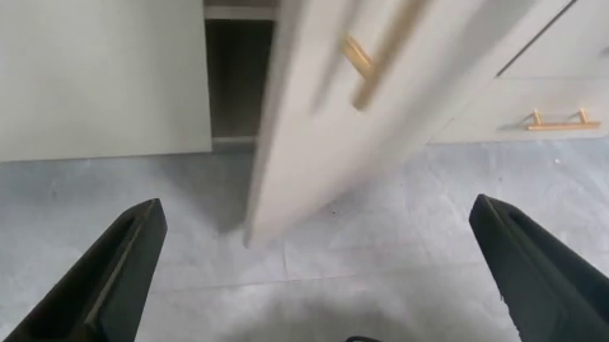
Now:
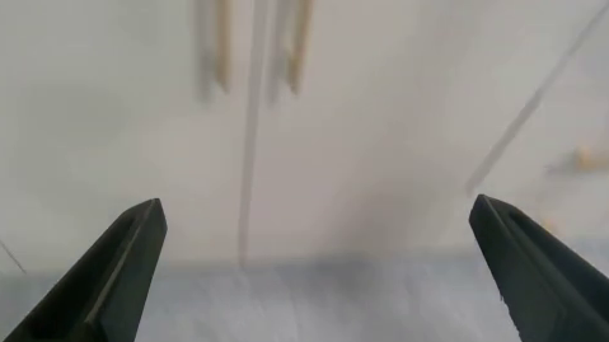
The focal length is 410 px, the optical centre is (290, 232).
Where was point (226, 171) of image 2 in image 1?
[176, 41]
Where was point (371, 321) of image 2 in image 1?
[361, 216]
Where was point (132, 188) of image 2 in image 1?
[54, 64]
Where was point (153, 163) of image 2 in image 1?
[71, 30]
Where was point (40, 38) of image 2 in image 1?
out of view
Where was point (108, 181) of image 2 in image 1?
[18, 54]
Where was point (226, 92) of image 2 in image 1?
out of view
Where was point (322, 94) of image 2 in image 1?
out of view
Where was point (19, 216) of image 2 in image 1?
out of view
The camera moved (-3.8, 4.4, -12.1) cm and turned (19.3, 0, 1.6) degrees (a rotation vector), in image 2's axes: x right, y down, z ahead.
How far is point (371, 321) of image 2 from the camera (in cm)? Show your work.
Same point in image 1: (361, 216)
Lens distortion: small
With the camera's turn undone = (361, 216) rotated by (-19.3, 0, -1.6) degrees = (366, 356)
Disparity in y = 356 - 321 = 35 px
Pixels from centre = 356 - 232 = 124 px
Depth = (focal length * move down - pixels from centre * move ahead) / disparity = (410 * 4.4 - 124 * (-12.1)) / 35 = (1804 - (-1500.4)) / 35 = 3304.4 / 35 = 94.4 cm
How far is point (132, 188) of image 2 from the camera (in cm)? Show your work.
Same point in image 1: (54, 64)
Lens distortion: too large to triangulate
Depth: about 63.0 cm
